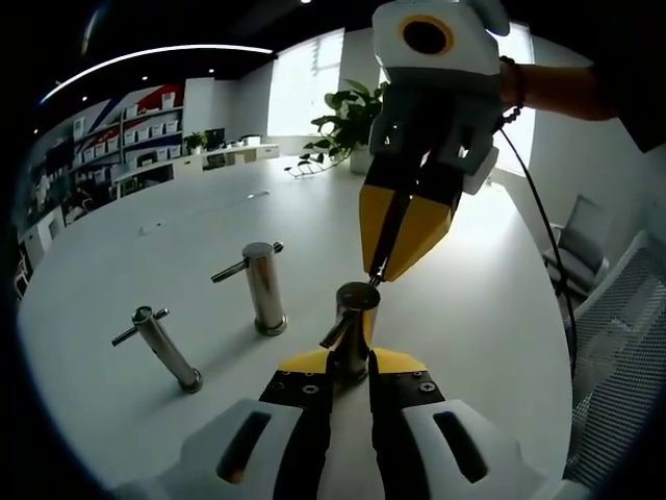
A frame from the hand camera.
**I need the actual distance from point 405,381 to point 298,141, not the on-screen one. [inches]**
155.0 inches

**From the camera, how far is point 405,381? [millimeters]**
74 millimeters

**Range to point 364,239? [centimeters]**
11.6 centimeters

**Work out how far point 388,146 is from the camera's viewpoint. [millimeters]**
117 millimeters

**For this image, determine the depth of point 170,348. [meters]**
0.078 meters

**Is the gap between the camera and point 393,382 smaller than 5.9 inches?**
yes

